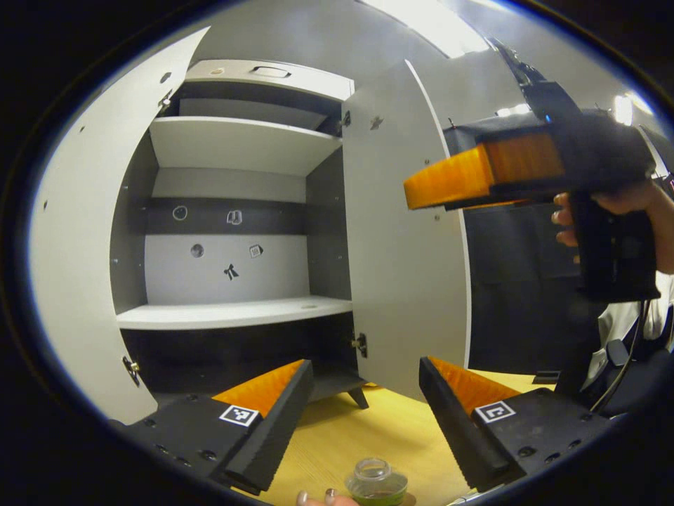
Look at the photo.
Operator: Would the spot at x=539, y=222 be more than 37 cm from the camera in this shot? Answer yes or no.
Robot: Yes.
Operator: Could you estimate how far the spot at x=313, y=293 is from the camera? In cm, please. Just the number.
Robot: 70.1
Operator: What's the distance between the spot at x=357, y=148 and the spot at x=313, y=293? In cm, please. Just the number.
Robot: 49.4
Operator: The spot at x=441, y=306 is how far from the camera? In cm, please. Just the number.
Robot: 27.7
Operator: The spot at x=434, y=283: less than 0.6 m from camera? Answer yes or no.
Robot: Yes.
